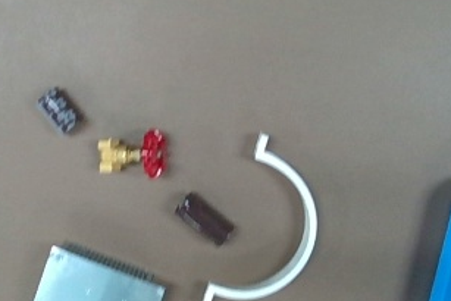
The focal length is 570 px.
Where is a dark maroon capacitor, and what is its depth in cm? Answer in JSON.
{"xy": [194, 210], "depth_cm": 61.3}
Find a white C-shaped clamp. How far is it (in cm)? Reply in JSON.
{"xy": [279, 281], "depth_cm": 61.0}
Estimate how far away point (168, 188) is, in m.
0.635
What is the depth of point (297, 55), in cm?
61.0
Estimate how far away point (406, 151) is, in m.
0.611
